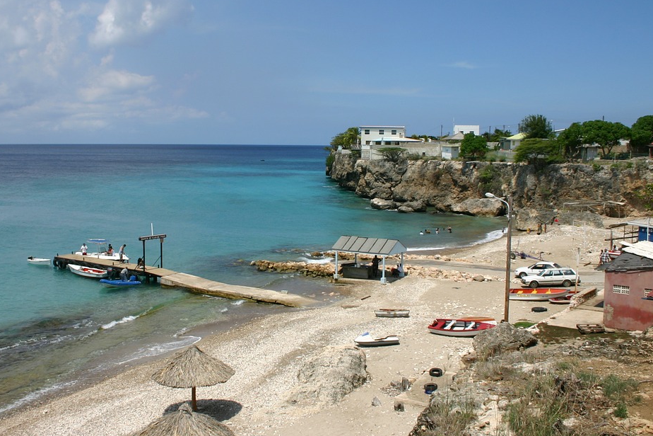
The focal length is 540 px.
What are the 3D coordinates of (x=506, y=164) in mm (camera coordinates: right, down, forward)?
(22671, -6815, 69667)

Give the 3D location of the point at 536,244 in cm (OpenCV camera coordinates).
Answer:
(1661, 207, 4412)

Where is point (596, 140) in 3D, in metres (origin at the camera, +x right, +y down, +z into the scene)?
(31.67, -9.17, 65.35)

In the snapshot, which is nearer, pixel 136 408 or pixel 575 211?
pixel 136 408

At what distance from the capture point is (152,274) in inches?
1416

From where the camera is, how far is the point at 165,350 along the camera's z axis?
23.9 m

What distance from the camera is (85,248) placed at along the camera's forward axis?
39899mm

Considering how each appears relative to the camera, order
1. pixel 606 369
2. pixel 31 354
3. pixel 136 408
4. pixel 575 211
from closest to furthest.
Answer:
pixel 606 369
pixel 136 408
pixel 31 354
pixel 575 211

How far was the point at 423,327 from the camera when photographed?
24.6m

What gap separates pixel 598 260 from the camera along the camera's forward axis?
1466 inches

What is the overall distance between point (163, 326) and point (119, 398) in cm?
904

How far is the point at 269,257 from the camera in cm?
4276

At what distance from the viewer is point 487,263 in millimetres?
38652

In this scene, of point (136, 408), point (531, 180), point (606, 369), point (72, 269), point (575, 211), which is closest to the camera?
point (606, 369)

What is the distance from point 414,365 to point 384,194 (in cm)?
6067

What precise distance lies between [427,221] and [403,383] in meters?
46.8

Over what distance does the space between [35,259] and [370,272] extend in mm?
24764

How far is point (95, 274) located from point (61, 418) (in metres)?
21.2

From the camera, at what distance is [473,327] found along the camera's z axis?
23065 mm

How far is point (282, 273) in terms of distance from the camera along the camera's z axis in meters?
38.4

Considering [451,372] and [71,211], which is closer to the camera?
[451,372]

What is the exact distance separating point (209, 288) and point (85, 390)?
1395 centimetres
